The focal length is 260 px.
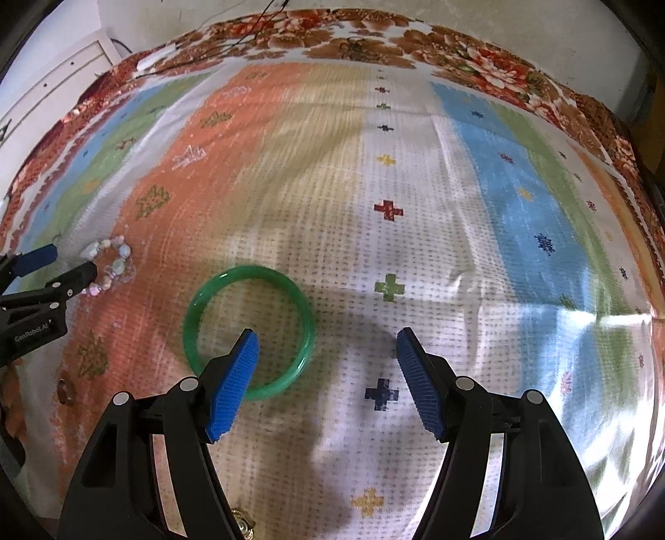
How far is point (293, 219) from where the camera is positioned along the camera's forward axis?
159mm

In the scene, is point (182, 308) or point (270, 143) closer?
point (182, 308)

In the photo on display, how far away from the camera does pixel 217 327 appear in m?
0.128

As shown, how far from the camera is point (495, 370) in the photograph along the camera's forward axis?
0.113m

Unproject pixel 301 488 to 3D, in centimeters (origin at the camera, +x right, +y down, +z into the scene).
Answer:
(-1.4, 10.3, 8.9)

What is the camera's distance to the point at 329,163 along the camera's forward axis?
0.614 feet

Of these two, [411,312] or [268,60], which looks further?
[268,60]

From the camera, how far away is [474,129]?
240mm

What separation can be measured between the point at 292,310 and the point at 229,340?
0.038 m

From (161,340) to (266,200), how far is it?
0.375 ft

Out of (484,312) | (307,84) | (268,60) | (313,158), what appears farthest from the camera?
(268,60)

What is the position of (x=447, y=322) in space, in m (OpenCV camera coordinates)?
(0.063, 0.027, 0.128)

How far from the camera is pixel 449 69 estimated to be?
0.373m

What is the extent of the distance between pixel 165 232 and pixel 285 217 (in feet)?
0.302

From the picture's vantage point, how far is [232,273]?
5.47 inches

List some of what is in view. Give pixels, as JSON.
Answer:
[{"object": "ring", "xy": [66, 391]}, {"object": "green bangle", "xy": [307, 331]}]

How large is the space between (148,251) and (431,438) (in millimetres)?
212

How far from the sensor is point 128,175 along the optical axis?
0.634 feet
